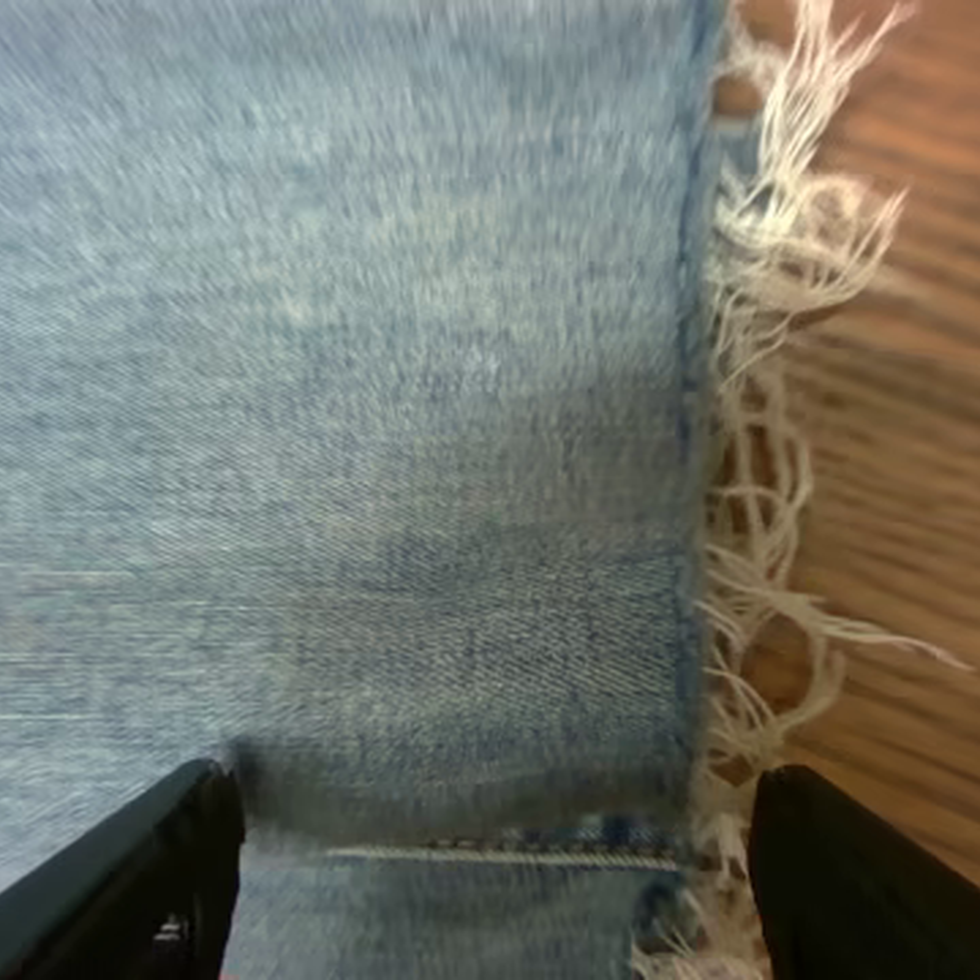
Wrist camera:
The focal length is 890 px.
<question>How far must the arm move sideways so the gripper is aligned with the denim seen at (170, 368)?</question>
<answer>Left: 5 cm.</answer>
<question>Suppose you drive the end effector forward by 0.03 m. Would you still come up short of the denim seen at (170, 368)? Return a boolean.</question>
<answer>True</answer>
